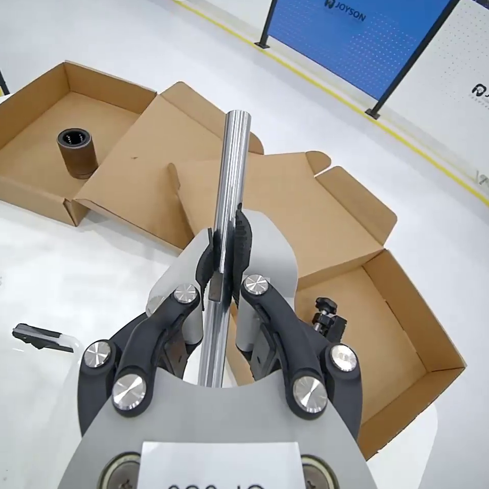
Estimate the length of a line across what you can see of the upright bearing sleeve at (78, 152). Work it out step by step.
Real size ≈ 4.9 cm
Edges: (63, 158), (94, 147)
Apparent size = √((94 − 63)² + (158 − 147)²) = 33 px
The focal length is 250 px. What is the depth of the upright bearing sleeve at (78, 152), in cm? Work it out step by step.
Distance = focal length × real size / apparent size = 250 × 4.9 / 33 = 37.1 cm
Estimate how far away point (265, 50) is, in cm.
243.2
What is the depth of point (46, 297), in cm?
32.2
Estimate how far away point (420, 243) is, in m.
1.496
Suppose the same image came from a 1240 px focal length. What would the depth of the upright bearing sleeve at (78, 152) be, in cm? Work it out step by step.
Distance = focal length × real size / apparent size = 1240 × 4.9 / 33 = 184.1 cm
